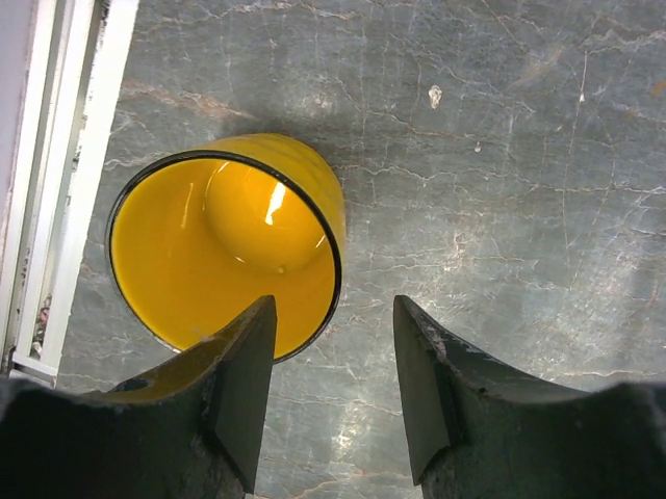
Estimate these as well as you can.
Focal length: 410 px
- the glossy yellow handled mug at column 224, row 244 depth estimate: 22.9 cm
- point column 347, row 442/point column 263, row 124 farther from lens: Point column 347, row 442
- range offset point column 124, row 345 behind point column 631, row 154: 6.6 cm
- estimated depth of point column 559, row 260: 22.8 cm
- lens-to-point column 521, row 199 distance: 21.7 cm
